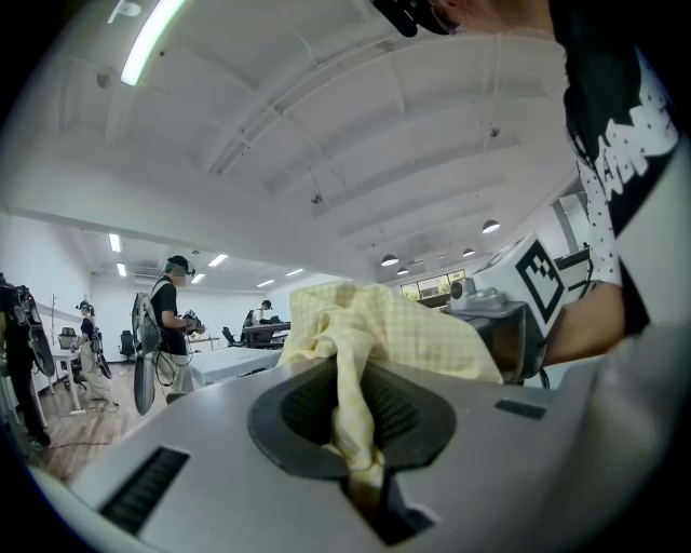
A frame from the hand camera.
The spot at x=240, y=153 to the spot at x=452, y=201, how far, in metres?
~5.92 m.
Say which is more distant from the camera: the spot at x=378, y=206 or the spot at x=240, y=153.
The spot at x=378, y=206.
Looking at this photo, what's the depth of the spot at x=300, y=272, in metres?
~5.92 m.
